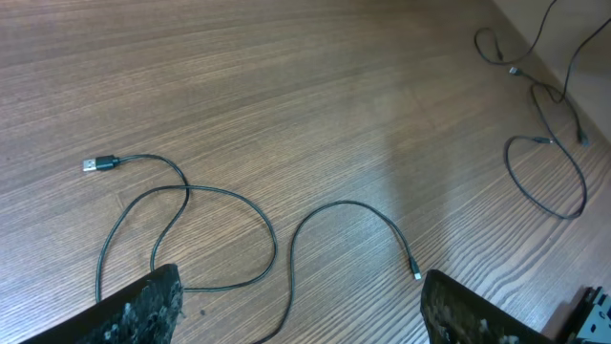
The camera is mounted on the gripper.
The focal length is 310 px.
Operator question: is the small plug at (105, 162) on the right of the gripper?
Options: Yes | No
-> No
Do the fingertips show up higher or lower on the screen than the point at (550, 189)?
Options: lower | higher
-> lower
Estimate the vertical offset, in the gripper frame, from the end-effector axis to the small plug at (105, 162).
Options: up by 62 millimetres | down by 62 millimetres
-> down by 62 millimetres
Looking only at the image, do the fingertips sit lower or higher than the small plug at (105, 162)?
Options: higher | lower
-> lower
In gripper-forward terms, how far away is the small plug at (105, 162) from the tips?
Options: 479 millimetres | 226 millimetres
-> 226 millimetres
